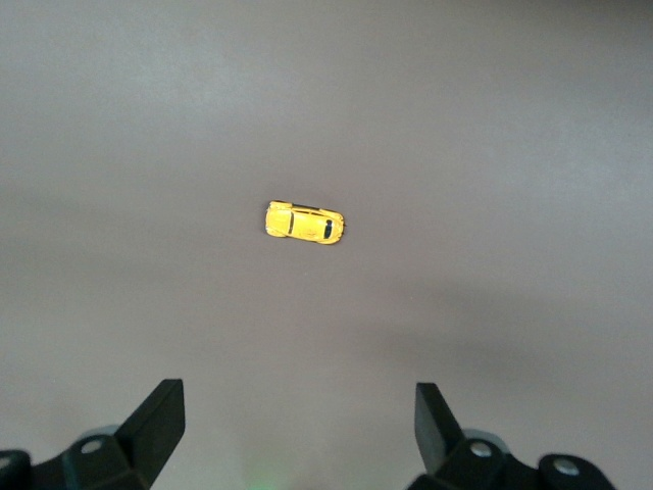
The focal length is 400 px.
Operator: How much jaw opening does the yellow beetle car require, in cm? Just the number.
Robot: 4.6
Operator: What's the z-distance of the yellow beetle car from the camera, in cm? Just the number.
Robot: 52.9
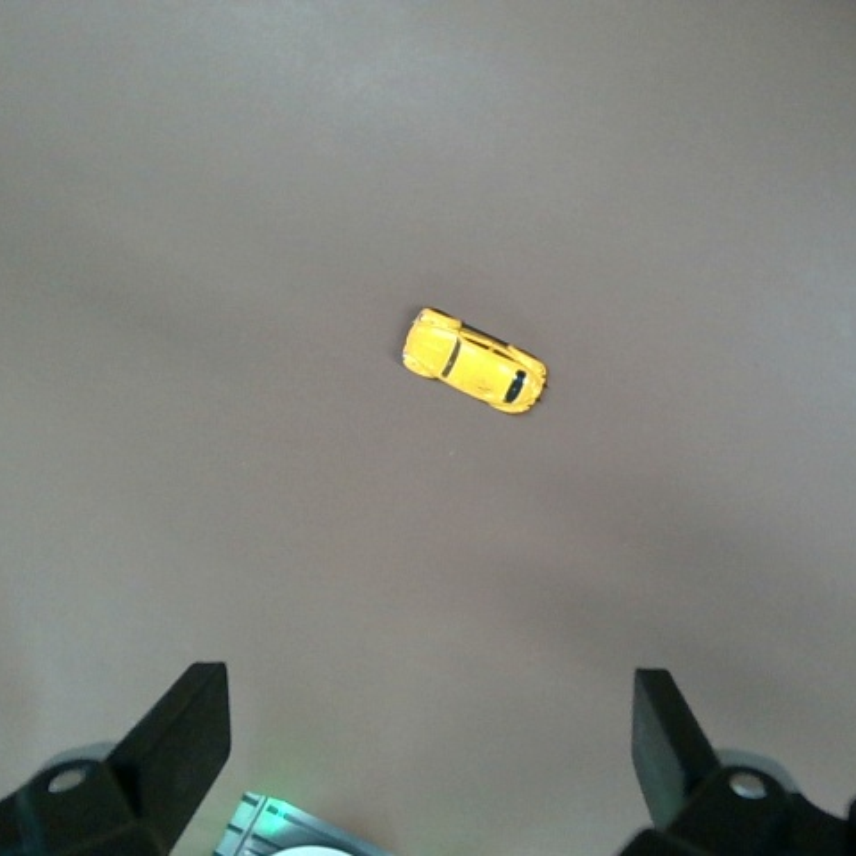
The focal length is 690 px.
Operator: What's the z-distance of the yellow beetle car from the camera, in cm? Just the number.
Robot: 49.6
